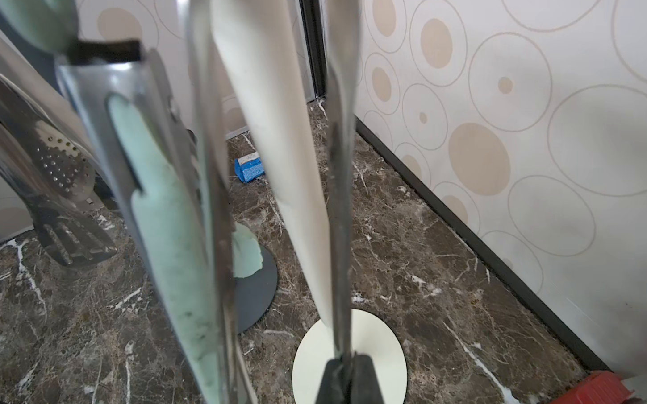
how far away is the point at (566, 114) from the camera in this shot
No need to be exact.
276 millimetres.

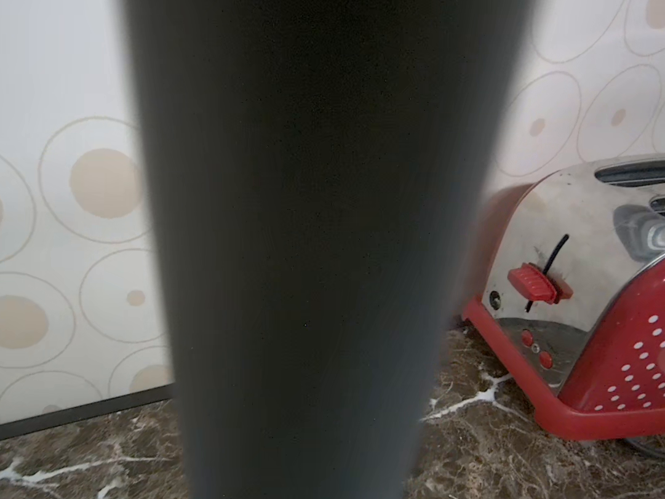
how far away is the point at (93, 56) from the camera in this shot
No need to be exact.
290 millimetres.

